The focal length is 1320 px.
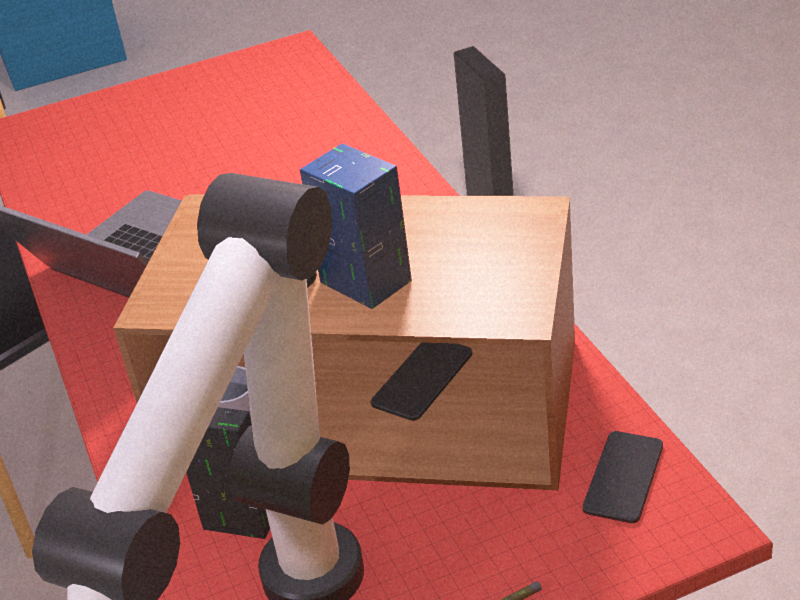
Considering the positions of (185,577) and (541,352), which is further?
(541,352)

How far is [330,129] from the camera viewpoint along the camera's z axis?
2359mm

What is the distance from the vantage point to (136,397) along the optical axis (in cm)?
163.0

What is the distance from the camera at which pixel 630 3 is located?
4.148 metres

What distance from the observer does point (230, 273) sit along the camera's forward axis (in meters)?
1.243

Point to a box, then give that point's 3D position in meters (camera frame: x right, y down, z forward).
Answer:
(362,225), at (-0.042, -0.083, 1.468)

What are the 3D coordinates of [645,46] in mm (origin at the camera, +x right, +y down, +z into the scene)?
(729, -753, 3912)

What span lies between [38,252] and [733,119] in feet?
6.985

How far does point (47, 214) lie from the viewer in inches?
88.02

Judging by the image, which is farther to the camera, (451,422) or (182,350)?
(451,422)

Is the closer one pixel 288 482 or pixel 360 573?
pixel 288 482

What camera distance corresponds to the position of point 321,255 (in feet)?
4.265

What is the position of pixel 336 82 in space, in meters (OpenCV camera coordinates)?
(-0.120, -0.413, 2.497)

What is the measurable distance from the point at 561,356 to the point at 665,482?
19.7cm

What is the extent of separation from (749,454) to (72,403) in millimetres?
1351

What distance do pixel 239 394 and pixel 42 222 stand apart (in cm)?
38.5

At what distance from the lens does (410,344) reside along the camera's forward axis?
184.1 cm

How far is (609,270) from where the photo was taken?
3.065 meters
